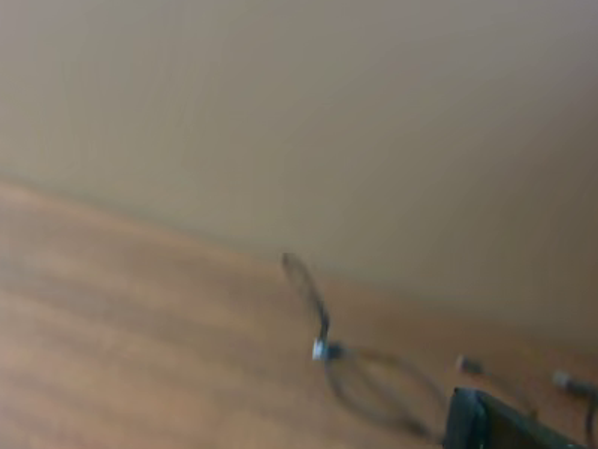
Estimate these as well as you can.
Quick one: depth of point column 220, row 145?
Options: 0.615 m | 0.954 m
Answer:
0.615 m
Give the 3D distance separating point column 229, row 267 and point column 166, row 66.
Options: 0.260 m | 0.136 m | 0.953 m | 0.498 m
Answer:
0.260 m
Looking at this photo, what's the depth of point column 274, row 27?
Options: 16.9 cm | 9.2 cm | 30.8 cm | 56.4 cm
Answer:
56.4 cm
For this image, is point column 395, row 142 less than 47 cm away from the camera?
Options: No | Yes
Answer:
No
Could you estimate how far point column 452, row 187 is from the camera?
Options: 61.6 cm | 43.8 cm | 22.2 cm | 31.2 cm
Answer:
61.6 cm
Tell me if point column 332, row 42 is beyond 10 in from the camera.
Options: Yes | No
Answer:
Yes
